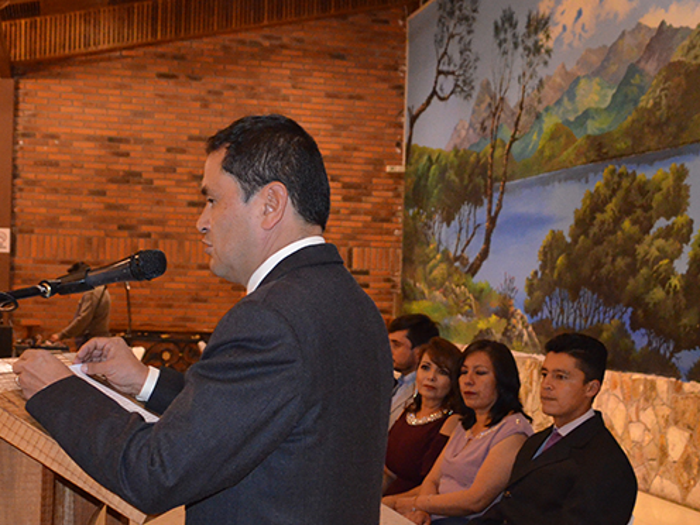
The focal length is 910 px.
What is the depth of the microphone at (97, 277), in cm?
164.2
